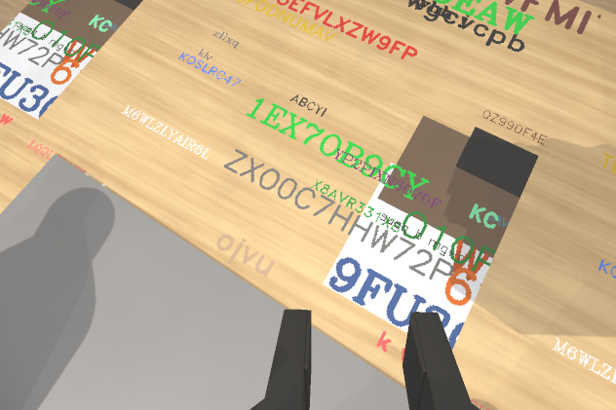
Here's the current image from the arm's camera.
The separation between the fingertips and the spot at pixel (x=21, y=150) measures 27 cm.
